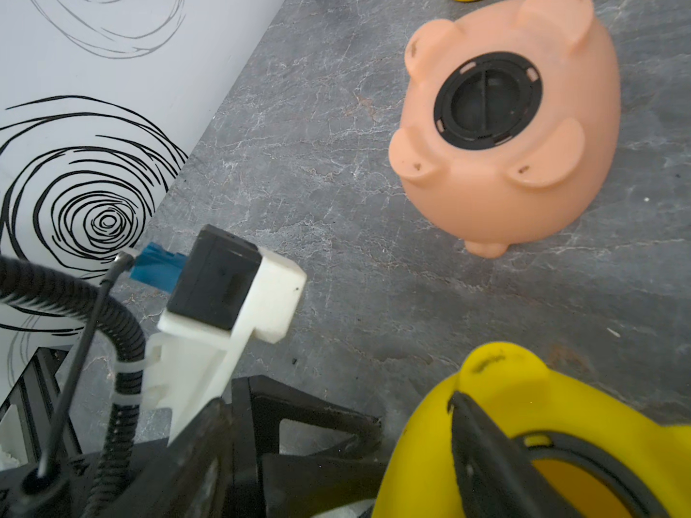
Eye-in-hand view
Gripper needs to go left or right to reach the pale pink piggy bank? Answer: right
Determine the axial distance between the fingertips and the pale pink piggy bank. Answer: around 7.4cm
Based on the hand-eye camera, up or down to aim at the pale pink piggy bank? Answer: up
